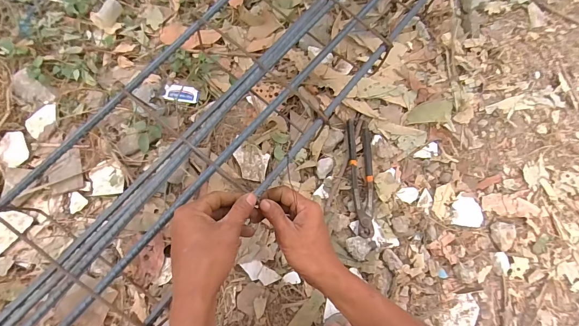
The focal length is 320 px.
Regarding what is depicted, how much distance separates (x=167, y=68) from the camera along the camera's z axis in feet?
1.95

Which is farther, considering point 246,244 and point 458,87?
point 458,87

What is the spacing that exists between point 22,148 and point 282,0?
0.55 m

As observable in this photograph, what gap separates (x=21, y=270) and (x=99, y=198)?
0.15 m

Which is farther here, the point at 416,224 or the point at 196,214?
the point at 416,224

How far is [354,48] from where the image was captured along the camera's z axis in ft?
2.09

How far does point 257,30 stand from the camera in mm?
629

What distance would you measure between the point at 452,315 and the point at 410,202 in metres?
0.20

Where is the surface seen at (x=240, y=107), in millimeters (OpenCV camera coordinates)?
(-92, -105, 599)

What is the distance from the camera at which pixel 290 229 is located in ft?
1.27

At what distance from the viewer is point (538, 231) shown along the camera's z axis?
1.849 ft

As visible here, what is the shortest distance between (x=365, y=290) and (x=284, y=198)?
0.15 m

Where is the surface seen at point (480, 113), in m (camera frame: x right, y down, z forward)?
(0.374, -0.097, 0.612)

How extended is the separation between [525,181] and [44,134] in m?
0.87

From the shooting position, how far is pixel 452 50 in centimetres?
62.6

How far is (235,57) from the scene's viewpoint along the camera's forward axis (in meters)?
0.61

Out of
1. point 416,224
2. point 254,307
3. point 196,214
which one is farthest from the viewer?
point 416,224

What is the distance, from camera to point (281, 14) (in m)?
0.63

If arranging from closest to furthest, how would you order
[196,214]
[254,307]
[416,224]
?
[196,214] < [254,307] < [416,224]

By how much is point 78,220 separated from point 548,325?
2.667 feet

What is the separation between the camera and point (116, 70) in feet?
1.96

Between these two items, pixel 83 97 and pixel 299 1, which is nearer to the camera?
pixel 83 97

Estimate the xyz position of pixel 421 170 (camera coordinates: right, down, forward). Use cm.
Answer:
(25.0, 1.4, 59.3)
